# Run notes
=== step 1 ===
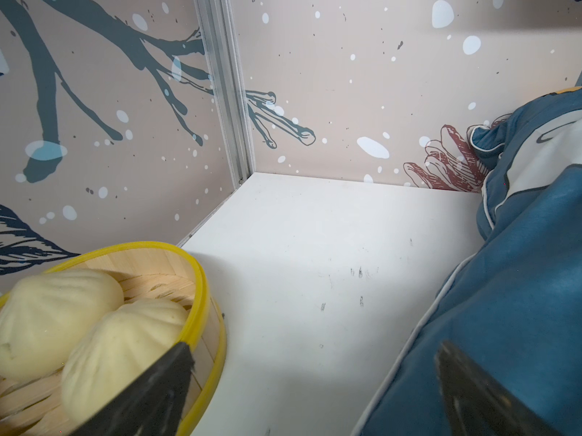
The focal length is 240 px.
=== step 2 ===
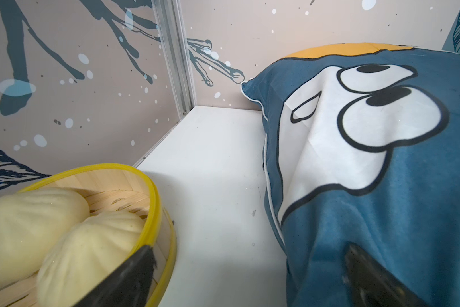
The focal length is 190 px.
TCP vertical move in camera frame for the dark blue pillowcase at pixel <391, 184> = up
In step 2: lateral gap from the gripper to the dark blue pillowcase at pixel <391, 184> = right: 7.1 centimeters
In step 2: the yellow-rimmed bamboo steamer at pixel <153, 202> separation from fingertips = 12.2 centimeters
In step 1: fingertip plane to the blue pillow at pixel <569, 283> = 2.8 centimeters
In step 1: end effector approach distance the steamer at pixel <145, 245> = 13.2 centimeters
